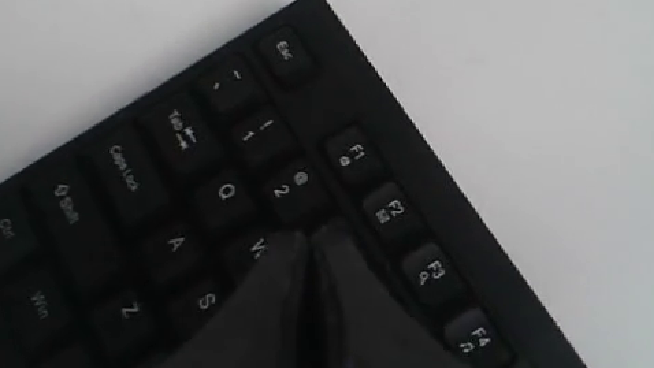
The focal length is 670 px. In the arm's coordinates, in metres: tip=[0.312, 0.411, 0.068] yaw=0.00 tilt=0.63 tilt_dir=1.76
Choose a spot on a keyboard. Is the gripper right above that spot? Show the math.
Keyboard: pixel (84, 268)
Where the gripper would land: (334, 313)
Offset right in the image ~ -0.070 m
Offset up in the image ~ 0.011 m
Image right, in the arm's axes = (cos(yaw), sin(yaw)) = (cos(0.00), sin(0.00)) = (1.000, 0.000)
Image up, in the arm's axes = (-sin(yaw), cos(yaw)) = (0.000, 1.000)
Move = offset right * image right + offset up * image up = -0.070 * (1.000, 0.000) + 0.011 * (0.000, 1.000) = (-0.070, 0.011) m
Goal = tip + move = (0.312, 0.411) + (-0.070, 0.011) = (0.242, 0.422) m
Length of the move = sqrt((-0.070)**2 + 0.011**2) = 0.071 m
Lined up (within 0.02 m)? 0.071 >= 0.02, so no
